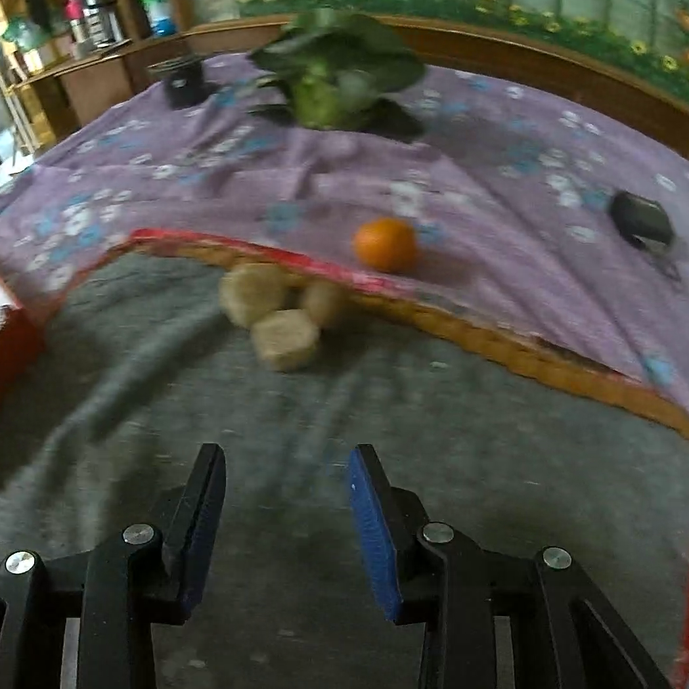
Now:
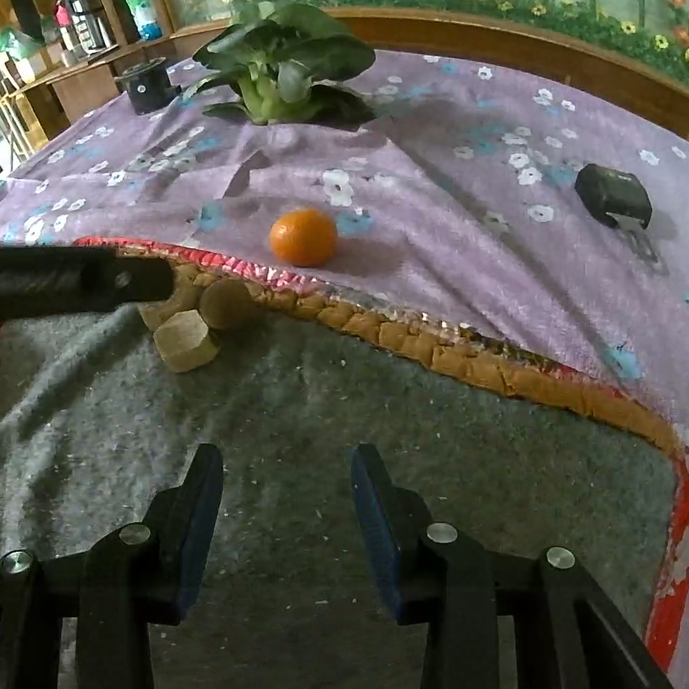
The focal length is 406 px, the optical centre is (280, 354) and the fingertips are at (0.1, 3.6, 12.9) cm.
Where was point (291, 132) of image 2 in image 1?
[348, 139]
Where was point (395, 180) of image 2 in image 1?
[463, 196]
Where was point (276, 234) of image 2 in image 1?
[362, 240]
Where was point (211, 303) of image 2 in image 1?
[313, 304]
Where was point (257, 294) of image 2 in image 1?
[349, 297]
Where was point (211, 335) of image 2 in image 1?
[315, 335]
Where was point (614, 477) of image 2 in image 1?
[657, 464]
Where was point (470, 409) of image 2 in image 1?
[547, 406]
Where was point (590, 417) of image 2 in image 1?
[639, 414]
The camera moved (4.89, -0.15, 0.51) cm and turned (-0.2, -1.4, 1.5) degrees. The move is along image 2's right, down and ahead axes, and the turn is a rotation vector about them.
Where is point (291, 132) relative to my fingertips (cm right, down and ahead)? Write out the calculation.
In image 1: (348, 139)
Lens distortion: too large to triangulate
Depth ≈ 27.9 cm
Right of the camera ≈ 0.8 cm
Down from the camera ≈ -17.1 cm
Offset = (right, down, depth) - fingertips = (0.8, -17.1, 27.9) - (0.1, 3.6, 12.9) = (0.7, -20.7, 15.0) cm
Between the fingers? no
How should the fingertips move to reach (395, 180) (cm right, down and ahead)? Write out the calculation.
In image 1: (463, 196)
Lens distortion: too large to triangulate
Depth ≈ 20.7 cm
Right of the camera ≈ 6.5 cm
Down from the camera ≈ -9.8 cm
Offset = (right, down, depth) - fingertips = (6.5, -9.8, 20.7) - (0.1, 3.6, 12.9) = (6.4, -13.4, 7.8) cm
Between the fingers? no
